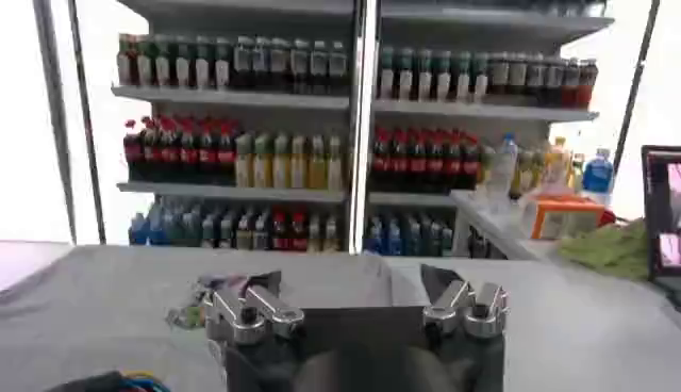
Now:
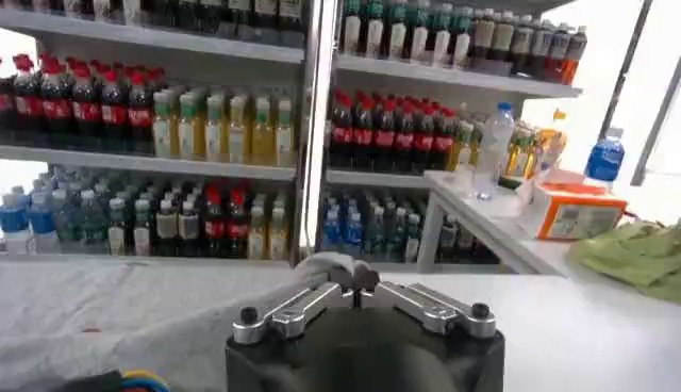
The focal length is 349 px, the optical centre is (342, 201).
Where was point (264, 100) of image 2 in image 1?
[318, 139]
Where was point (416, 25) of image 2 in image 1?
[440, 71]
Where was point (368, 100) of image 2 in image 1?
[404, 134]
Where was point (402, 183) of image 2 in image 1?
[433, 202]
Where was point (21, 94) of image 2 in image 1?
[147, 144]
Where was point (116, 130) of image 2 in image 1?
[209, 168]
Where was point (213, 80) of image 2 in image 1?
[279, 126]
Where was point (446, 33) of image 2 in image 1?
[466, 76]
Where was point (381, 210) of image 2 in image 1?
[417, 226]
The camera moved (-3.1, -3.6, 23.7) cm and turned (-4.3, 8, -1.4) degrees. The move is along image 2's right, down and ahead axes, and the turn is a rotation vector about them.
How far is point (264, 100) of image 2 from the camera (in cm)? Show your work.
Same point in image 1: (318, 139)
Lens distortion: small
Without the rotation = (318, 139) rotated by (4.3, -8, 1.4) degrees = (269, 109)
Parallax in y = 109 - 100 = 9 px, too small to triangulate
Estimated depth ~ 108.6 cm
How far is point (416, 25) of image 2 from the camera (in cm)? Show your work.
Same point in image 1: (440, 71)
Lens distortion: small
Without the rotation = (440, 71) rotated by (4.3, -8, 1.4) degrees = (395, 47)
Parallax in y = 47 - 25 = 22 px
Pixels from centre = 47 - 201 = -154 px
Depth = (focal length * move down - pixels from centre * move ahead) / parallax = (349 * (-3.6) - (-154) * 23.7) / 22 = (-1256.4 - (-3649.8)) / 22 = 2393.4 / 22 = 108.8 cm
